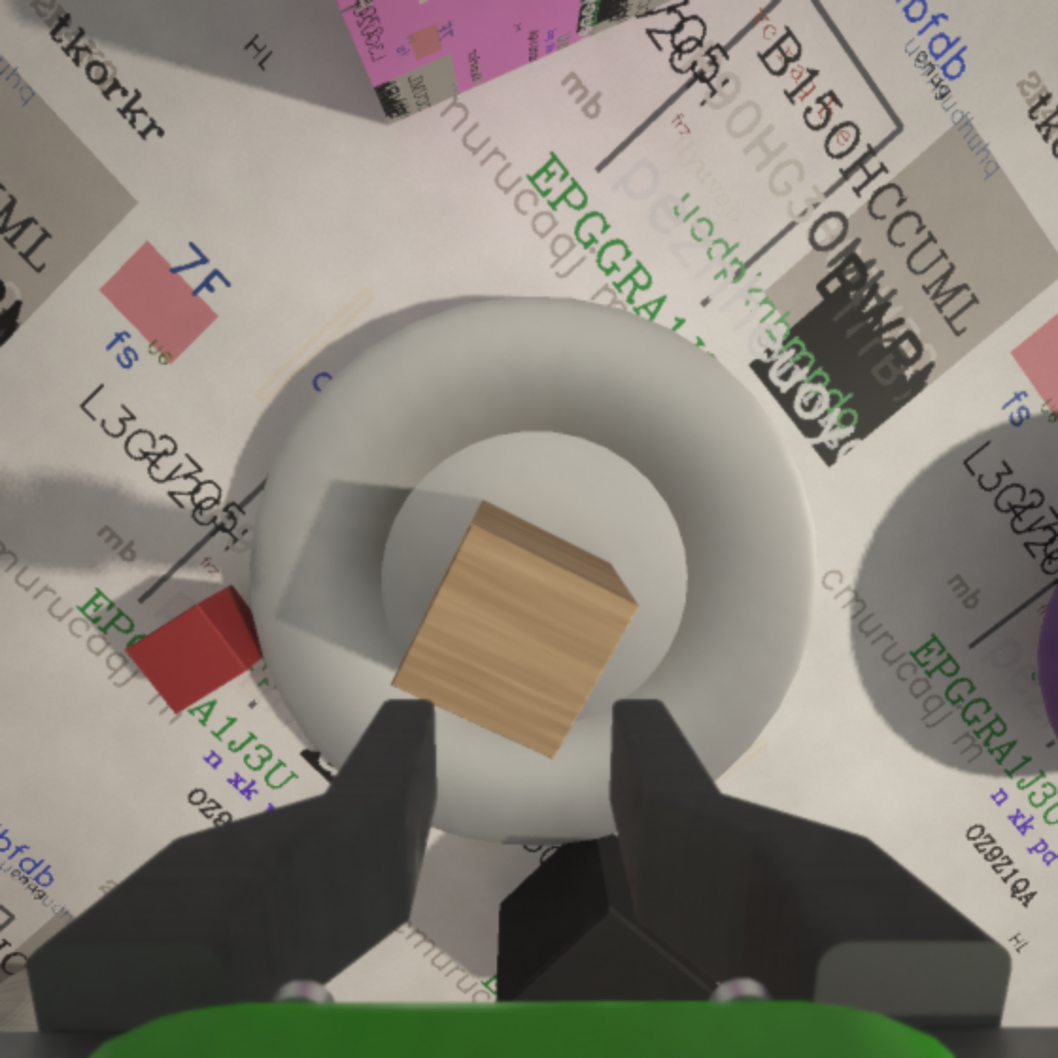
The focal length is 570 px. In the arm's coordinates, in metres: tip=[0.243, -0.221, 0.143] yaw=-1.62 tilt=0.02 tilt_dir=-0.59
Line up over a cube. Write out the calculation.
Cube: at (516, 631)
Where the gripper would land: (522, 641)
Error right in the picture ~ -0.001 m
Error up in the picture ~ 0.002 m
Picture right, in the arm's axes = (cos(yaw), sin(yaw)) = (cos(-1.62), sin(-1.62)) = (-0.049, -0.999)
Picture up, in the arm's axes = (-sin(yaw), cos(yaw)) = (0.999, -0.049)
Move = error right * picture right + error up * picture up = -0.001 * (-0.049, -0.999) + 0.002 * (0.999, -0.049) = (0.002, 0.001) m
Target = tip + move = (0.243, -0.221) + (0.002, 0.001) = (0.245, -0.220) m
Length of the move = sqrt(0.002**2 + 0.001**2) = 0.002 m
Lined up to begin with (within 0.02 m)? 0.002 < 0.02, so yes
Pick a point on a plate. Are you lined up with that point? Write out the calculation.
Plate: at (575, 467)
Where the gripper would land: (522, 641)
Error right in the picture ~ 0.018 m
Error up in the picture ~ 0.042 m
Picture right, in the arm's axes = (cos(yaw), sin(yaw)) = (cos(-1.62), sin(-1.62)) = (-0.049, -0.999)
Picture up, in the arm's axes = (-sin(yaw), cos(yaw)) = (0.999, -0.049)
Move = error right * picture right + error up * picture up = 0.018 * (-0.049, -0.999) + 0.042 * (0.999, -0.049) = (0.041, -0.020) m
Target = tip + move = (0.243, -0.221) + (0.041, -0.020) = (0.284, -0.241) m
Length of the move = sqrt(0.041**2 + (-0.020)**2) = 0.046 m
Lined up (within 0.02 m)? 0.046 >= 0.02, so no
